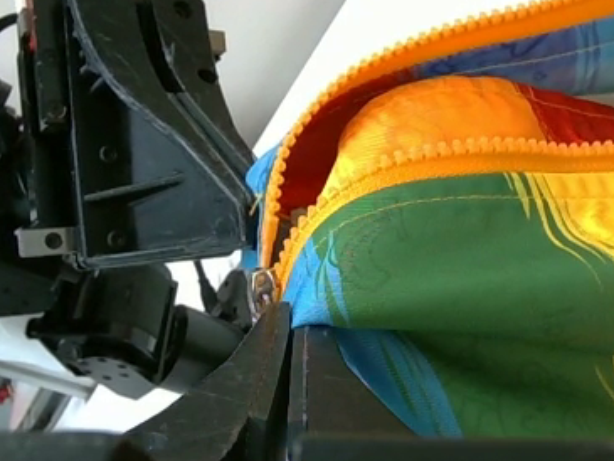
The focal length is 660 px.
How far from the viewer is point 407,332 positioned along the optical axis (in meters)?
0.137

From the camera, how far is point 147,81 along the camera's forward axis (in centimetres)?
21.6

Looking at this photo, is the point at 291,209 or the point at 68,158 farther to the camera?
the point at 68,158

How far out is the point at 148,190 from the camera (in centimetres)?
21.8

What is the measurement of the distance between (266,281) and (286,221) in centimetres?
1.7

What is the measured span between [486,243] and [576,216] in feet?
0.078

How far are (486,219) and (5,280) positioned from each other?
0.288 m

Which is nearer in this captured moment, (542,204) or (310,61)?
(542,204)

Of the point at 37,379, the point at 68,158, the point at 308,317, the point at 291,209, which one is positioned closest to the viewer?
the point at 308,317

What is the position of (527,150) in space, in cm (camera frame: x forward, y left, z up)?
(15.4, -5.2, 1.9)

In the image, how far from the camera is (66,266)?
362mm

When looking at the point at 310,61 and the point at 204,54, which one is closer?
the point at 204,54

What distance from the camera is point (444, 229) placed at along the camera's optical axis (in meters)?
0.143

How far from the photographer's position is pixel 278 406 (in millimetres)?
94

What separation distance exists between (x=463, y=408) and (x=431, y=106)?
74 mm

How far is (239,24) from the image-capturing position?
26.71 inches

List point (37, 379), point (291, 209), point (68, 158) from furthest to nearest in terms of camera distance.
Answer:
point (37, 379) → point (68, 158) → point (291, 209)

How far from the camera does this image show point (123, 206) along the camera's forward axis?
0.227 metres

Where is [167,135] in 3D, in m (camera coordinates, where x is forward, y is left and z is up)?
(0.208, 0.043, 0.030)

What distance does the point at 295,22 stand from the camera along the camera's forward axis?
27.16 inches

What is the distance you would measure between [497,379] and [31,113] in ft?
0.613

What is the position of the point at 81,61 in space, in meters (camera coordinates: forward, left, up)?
(0.230, 0.078, 0.058)

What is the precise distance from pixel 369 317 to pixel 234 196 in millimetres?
68
